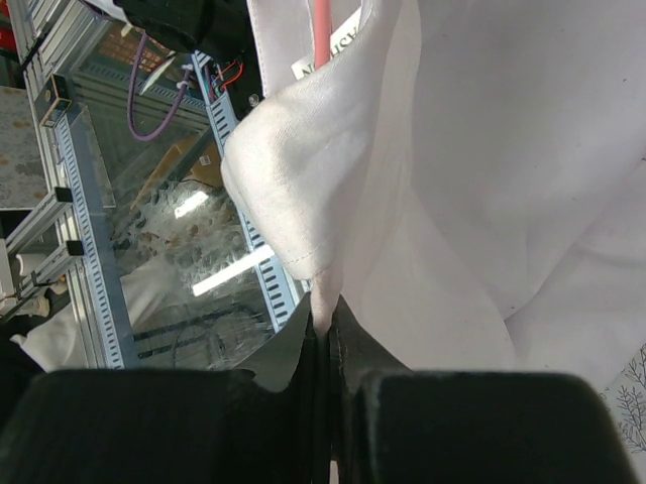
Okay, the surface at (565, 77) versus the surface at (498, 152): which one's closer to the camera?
surface at (565, 77)
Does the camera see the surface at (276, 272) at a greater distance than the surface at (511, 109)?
Yes.
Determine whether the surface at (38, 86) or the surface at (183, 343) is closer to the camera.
surface at (183, 343)
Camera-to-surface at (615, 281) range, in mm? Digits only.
293
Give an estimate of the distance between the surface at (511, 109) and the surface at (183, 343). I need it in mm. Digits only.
497
